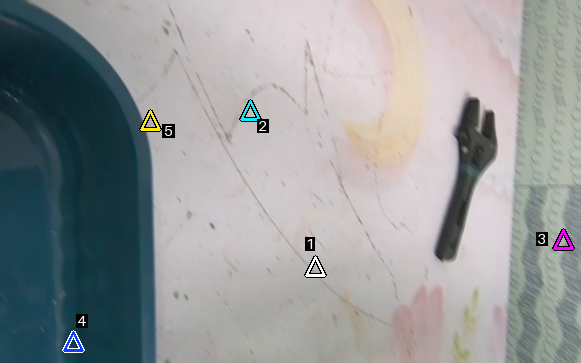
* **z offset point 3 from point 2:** 34.9 cm
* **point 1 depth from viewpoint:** 31.7 cm
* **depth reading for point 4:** 19.4 cm
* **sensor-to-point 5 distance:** 22.9 cm
